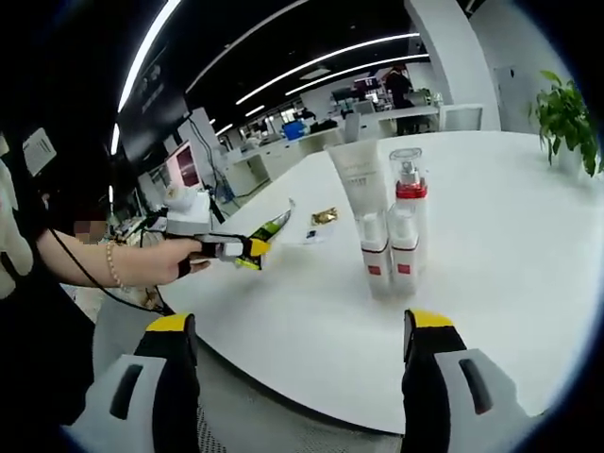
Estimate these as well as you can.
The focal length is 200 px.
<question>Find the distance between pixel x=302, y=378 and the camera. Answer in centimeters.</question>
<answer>approx. 18.5 cm</answer>
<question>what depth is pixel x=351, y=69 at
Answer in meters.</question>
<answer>approx. 4.303 m</answer>
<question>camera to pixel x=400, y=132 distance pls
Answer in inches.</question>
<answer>approx. 109.5 in</answer>
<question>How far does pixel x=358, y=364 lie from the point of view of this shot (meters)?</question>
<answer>approx. 0.178 m</answer>
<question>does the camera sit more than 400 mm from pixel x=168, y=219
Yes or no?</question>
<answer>no</answer>
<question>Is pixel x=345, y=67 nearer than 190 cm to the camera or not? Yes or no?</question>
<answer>no</answer>
